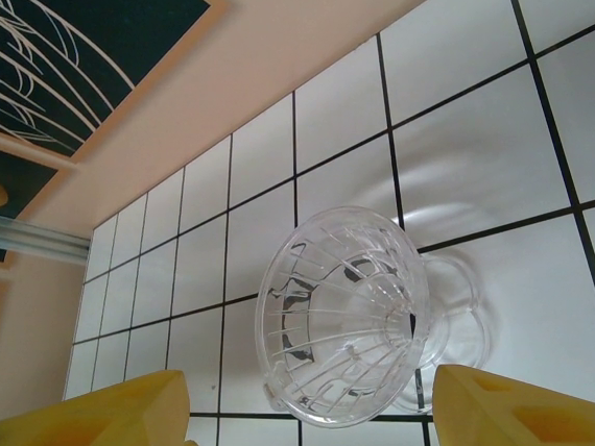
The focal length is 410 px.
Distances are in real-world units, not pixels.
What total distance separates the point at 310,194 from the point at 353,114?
75 mm

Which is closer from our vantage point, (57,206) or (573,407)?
(573,407)

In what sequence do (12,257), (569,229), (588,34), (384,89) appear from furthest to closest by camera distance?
(12,257) → (384,89) → (588,34) → (569,229)

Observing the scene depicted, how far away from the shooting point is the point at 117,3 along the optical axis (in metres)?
0.331

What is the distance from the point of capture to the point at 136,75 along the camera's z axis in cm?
40.0

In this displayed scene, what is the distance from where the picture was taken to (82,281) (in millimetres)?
701

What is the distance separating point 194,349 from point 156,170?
25.8 centimetres

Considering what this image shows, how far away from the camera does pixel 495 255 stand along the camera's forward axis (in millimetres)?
231

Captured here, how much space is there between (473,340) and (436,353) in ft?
0.077

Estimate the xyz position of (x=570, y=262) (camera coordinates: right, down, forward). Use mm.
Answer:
(137, 20, 204)

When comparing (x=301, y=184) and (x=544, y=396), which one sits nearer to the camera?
(x=544, y=396)

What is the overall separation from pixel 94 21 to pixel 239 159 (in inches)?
7.04

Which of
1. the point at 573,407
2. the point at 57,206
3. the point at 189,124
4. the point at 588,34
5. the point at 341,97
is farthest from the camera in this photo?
the point at 57,206

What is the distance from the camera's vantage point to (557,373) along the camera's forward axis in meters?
0.194

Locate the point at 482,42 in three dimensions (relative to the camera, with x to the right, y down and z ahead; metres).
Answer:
(0.124, -0.121, 0.277)

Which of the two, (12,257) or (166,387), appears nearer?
(166,387)

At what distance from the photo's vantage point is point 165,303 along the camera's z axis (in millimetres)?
480

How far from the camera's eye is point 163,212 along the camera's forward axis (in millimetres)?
548

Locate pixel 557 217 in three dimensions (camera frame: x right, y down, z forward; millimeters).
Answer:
(137, -3, 215)

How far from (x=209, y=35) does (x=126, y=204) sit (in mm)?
369

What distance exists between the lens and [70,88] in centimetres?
41.4

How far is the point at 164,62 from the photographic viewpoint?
384 millimetres

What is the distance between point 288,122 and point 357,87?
0.270 ft
